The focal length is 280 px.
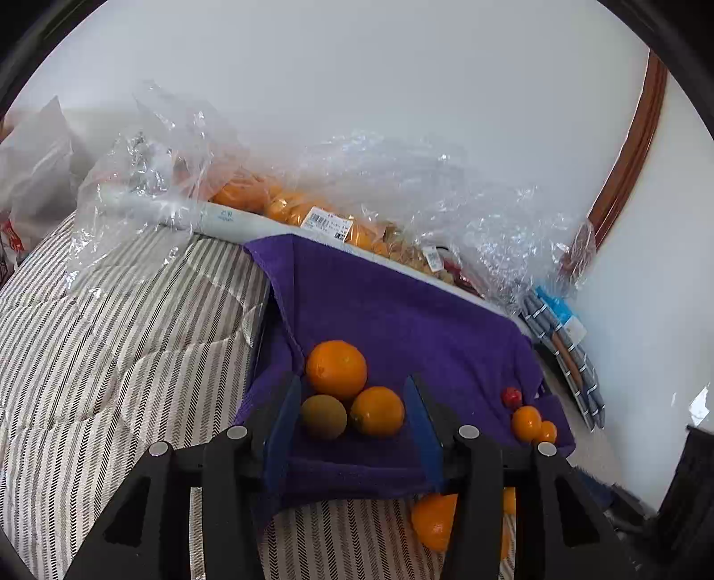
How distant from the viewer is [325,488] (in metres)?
0.109

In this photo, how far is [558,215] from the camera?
12.53 inches

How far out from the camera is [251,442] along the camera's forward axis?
73 millimetres

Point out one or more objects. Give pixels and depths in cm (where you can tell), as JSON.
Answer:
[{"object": "purple towel", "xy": [402, 312], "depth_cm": 28.7}, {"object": "larger orange", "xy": [336, 370], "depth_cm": 16.4}, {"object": "kiwi", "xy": [324, 417], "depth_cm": 14.5}, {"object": "striped quilt", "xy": [112, 357]}]

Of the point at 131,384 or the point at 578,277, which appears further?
the point at 578,277

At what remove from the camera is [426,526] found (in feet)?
0.375

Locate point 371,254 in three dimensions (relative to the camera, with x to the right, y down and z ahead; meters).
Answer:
(0.021, -0.061, 0.302)

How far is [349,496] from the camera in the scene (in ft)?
0.413

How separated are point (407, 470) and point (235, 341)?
142 mm

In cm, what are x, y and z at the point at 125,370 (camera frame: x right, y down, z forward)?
(-14.3, 3.9, 12.5)

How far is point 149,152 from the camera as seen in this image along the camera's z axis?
0.175 m

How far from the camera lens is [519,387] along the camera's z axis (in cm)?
27.8

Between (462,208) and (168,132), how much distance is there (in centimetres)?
39.3

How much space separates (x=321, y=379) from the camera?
0.162m

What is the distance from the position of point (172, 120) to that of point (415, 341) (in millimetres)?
296

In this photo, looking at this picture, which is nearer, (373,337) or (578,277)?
(373,337)

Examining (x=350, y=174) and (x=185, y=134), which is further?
(x=350, y=174)

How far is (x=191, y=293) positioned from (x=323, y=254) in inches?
4.93
